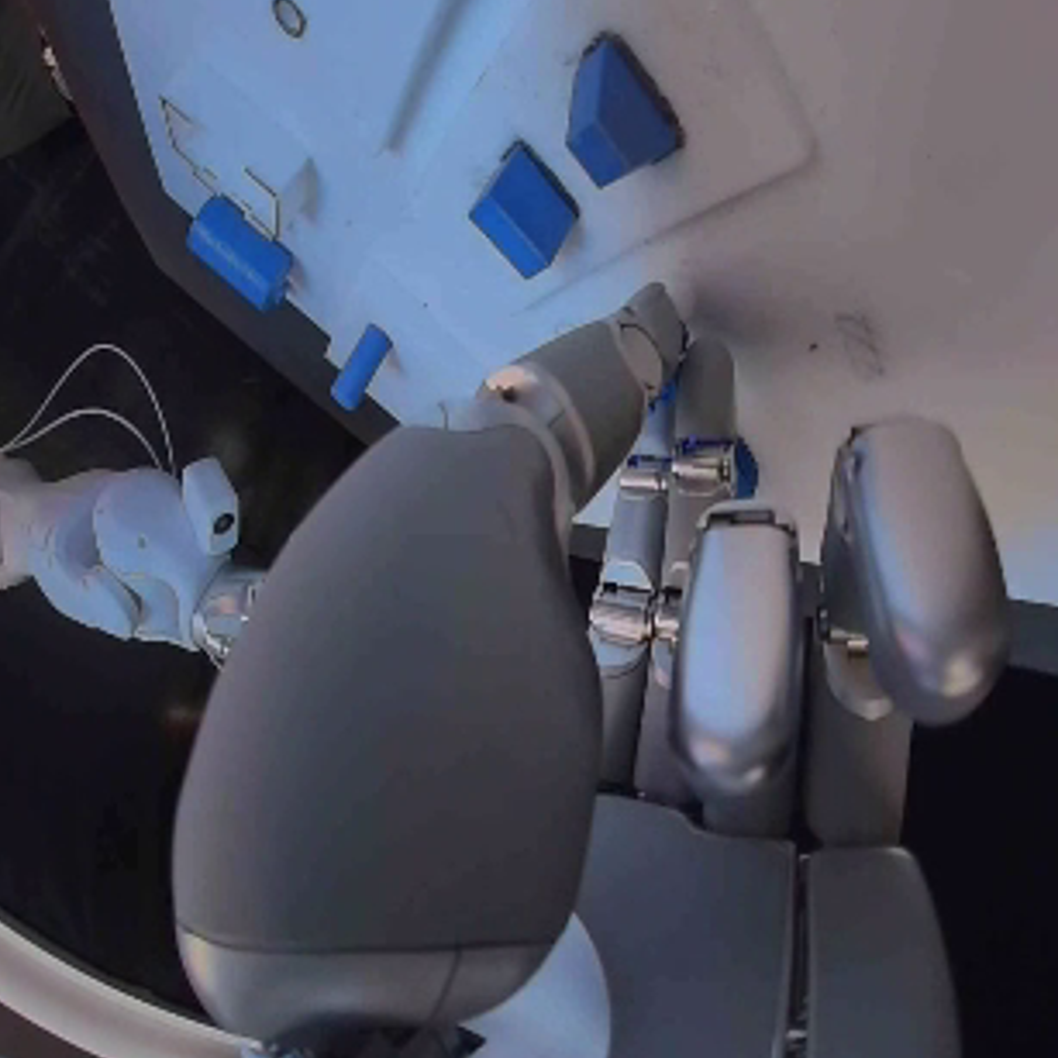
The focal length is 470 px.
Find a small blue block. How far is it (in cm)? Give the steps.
Pixel: (522, 208)
Opposite edges: (493, 179), (561, 247)
Size in pixels = sqrt((561 - 493)**2 + (247 - 179)**2) = 96 px
Actual size ~ 2.1 cm
Depth = focal length * actual size / size in pixels = 470 * 2.1 / 96 = 10.3 cm
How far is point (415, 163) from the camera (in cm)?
13.3
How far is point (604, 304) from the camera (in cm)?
14.7
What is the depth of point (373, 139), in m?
0.120
